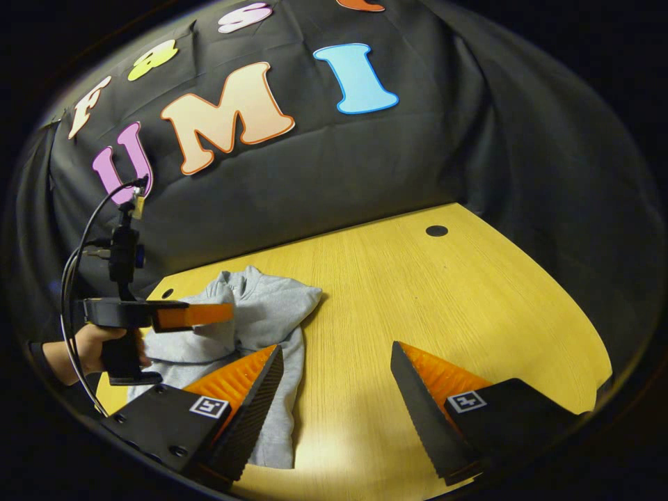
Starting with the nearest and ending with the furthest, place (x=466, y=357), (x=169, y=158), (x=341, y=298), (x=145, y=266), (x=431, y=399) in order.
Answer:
(x=431, y=399), (x=466, y=357), (x=341, y=298), (x=169, y=158), (x=145, y=266)

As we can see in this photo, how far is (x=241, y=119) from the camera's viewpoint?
47.4 cm

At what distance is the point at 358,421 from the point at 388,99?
0.755 m

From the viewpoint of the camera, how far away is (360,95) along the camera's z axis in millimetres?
456

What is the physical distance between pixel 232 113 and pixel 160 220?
1.498 feet

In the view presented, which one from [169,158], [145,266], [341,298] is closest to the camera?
[341,298]

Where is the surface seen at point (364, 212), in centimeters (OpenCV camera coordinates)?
(8.7, -12.4, 63.2)

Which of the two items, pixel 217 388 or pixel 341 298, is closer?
pixel 217 388

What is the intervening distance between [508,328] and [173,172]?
89.6cm

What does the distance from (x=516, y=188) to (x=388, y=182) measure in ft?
1.461

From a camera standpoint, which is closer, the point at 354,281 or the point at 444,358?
the point at 444,358

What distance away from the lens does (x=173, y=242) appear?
0.638 meters

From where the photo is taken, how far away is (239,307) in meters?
0.424

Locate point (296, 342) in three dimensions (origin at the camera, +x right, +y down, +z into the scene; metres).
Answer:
(-0.060, 0.162, 0.320)

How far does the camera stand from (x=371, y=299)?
38.3 centimetres

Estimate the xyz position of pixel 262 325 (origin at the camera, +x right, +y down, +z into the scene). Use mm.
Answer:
(-122, 145, 346)

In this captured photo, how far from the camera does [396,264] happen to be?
0.452m

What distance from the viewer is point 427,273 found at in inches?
15.74

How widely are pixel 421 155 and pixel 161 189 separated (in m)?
0.796

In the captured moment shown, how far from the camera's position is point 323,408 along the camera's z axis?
0.724 ft

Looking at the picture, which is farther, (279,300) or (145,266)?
(145,266)

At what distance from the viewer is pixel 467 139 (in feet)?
1.679

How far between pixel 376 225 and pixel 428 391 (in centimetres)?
57.5
